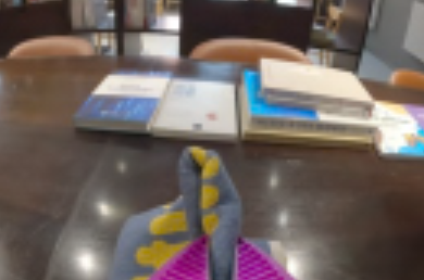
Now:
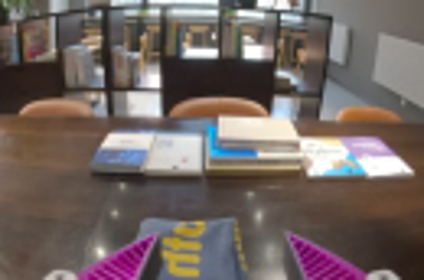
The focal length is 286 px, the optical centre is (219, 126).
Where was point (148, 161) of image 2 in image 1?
[158, 115]
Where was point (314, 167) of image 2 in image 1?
[386, 141]
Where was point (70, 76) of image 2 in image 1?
[76, 16]
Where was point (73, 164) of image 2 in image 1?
[53, 117]
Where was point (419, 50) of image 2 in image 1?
out of view
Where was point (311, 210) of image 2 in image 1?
[392, 205]
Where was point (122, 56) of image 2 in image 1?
out of view
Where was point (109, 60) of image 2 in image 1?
out of view
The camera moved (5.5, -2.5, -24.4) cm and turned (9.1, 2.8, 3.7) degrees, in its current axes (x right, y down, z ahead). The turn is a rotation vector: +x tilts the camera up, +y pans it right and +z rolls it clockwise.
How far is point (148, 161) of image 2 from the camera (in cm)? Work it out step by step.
In image 1: (158, 115)
Lens distortion: small
Corrected for the turn = (158, 115) rotated by (-9.1, -2.8, -3.7) degrees = (144, 165)
Parallax in x = 144 - 148 = -4 px, too small to triangulate
Depth by eye ≈ 75.5 cm
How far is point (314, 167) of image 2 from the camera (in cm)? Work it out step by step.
In image 1: (386, 141)
Lens distortion: too large to triangulate
Depth by eye ≈ 77.5 cm
